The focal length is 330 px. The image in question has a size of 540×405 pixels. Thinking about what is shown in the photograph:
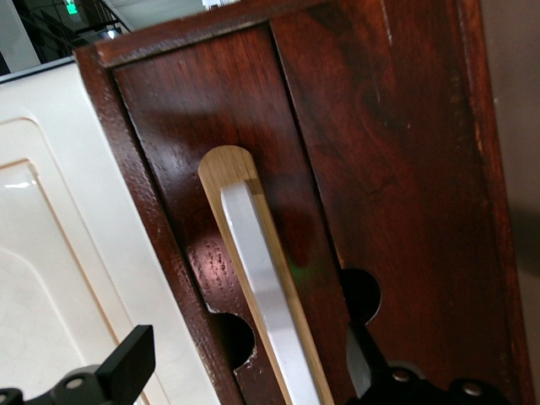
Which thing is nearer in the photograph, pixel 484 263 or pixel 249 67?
pixel 249 67

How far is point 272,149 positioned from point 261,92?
30mm

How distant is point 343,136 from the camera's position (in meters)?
0.179

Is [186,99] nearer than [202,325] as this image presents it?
Yes

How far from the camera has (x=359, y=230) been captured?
191 millimetres

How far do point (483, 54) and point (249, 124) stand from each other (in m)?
0.136

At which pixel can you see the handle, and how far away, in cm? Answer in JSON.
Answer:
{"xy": [266, 287], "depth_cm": 15.7}

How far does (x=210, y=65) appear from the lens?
0.163m

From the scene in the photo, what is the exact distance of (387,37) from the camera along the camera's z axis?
0.171 meters

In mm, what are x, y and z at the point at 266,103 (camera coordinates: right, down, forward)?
(-3, -55, 171)

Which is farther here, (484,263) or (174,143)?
(484,263)

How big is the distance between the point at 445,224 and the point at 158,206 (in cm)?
16.9

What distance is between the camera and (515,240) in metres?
0.205

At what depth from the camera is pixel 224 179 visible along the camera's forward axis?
0.173 metres

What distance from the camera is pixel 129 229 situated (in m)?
0.176

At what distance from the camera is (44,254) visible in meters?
0.173

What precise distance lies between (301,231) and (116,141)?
10.9 cm

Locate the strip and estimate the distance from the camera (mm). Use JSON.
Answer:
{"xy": [228, 164], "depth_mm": 172}

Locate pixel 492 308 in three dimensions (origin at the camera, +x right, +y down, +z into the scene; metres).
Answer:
(0.146, 0.067, 0.215)
